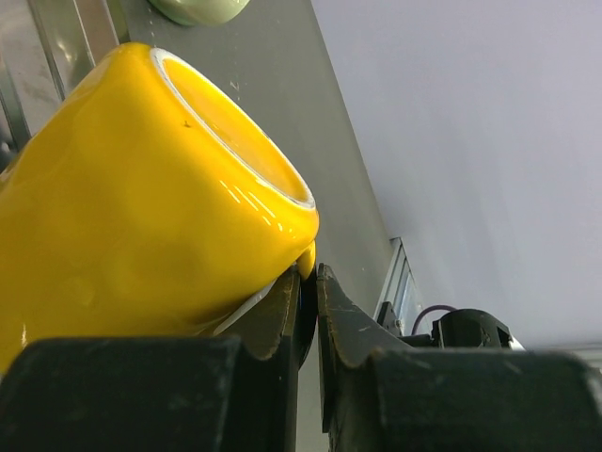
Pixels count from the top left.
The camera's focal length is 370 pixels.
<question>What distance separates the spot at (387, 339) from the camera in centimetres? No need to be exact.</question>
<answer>Somewhere near 8 cm.</answer>
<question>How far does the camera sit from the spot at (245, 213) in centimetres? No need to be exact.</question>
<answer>Somewhere near 9 cm.</answer>
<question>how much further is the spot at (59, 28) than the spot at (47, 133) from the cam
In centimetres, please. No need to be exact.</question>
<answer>Something like 8 cm.</answer>
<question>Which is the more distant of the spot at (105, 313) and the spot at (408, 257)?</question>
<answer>I'd go with the spot at (408, 257).</answer>
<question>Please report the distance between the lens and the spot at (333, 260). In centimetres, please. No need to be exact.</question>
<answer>Roughly 41 cm.</answer>
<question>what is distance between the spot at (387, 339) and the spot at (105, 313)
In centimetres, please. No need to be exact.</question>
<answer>That's roughly 7 cm.</answer>
